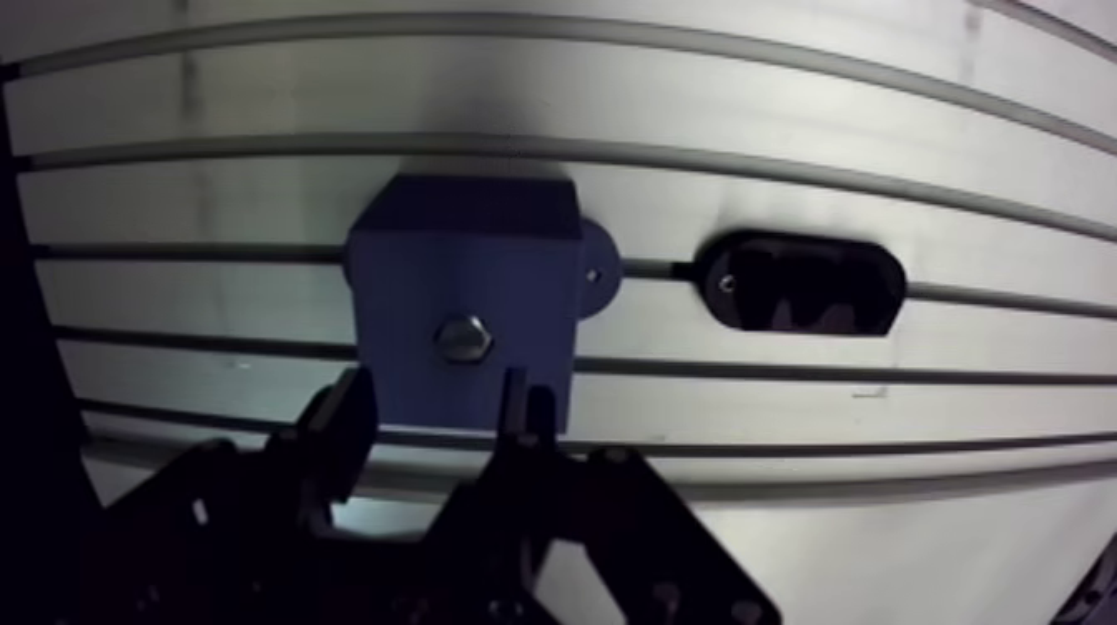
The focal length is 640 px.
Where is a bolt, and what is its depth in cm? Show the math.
Pixel: (462, 339)
Endpoints: (436, 339), (492, 339)
Size in the image = 492 - 436 = 56 px
Actual size ≈ 1.9 cm
Depth = focal length × actual size / size in the image = 640 × 1.9 / 56 = 21.7 cm
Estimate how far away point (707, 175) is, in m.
0.255
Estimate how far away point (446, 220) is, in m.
0.205
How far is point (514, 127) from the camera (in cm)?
24.5
